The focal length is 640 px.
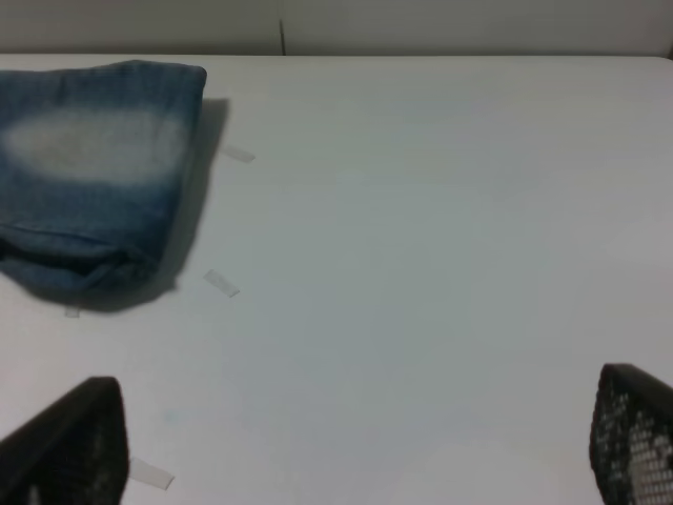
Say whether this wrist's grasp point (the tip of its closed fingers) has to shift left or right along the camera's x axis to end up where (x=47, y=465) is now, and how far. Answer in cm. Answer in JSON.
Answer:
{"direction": "left", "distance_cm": 4.1}

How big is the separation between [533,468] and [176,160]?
0.34 meters

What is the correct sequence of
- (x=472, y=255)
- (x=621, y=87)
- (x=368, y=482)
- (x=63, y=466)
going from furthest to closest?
(x=621, y=87)
(x=472, y=255)
(x=368, y=482)
(x=63, y=466)

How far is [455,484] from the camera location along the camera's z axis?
363 millimetres

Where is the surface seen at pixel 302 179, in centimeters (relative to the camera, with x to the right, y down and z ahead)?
(-3.1, -6.2, 53.9)

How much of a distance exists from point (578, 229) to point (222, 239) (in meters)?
0.28

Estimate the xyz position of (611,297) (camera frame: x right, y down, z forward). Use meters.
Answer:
(0.190, 0.031, 0.450)

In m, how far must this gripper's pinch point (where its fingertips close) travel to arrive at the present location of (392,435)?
0.28

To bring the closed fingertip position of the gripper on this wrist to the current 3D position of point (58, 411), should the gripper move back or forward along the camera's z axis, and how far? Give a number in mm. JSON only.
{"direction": "back", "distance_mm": 22}

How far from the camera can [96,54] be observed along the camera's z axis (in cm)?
67.7

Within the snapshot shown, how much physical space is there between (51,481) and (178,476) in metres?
0.30

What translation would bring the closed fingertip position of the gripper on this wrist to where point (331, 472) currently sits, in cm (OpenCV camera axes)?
(-0.7, 9.6, 24.8)

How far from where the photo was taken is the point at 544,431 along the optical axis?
1.256 feet

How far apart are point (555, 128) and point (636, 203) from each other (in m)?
0.11

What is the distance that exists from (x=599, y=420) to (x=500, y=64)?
1.928ft

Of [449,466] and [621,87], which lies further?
[621,87]

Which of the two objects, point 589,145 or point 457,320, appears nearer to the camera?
point 457,320

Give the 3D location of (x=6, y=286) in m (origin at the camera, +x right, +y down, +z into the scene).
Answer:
(-0.237, 0.024, 0.463)

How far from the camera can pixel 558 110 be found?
60.2cm

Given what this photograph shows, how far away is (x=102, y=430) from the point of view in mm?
102

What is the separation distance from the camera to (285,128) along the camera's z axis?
1.919 ft

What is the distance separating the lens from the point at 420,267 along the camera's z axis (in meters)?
0.47

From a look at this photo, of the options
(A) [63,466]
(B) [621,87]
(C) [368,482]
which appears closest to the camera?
(A) [63,466]

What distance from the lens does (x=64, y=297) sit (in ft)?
1.50

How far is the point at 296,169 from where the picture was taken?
547 millimetres

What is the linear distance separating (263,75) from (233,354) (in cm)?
32.8

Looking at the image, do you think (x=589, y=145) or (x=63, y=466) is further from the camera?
(x=589, y=145)
